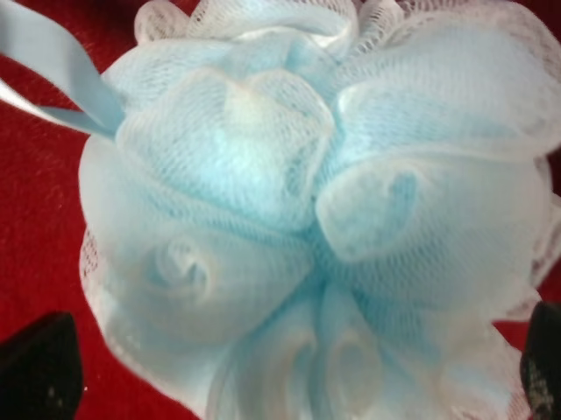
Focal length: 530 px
depth reading for the spot at pixel column 143, row 398 = 250 millimeters
depth of the spot at pixel column 131, row 395 = 250 millimeters
far object the spot at pixel column 70, row 56 vs the spot at pixel column 71, row 131 = The spot at pixel column 71, row 131
viewer distance to the spot at pixel column 26, row 277 = 237 millimeters
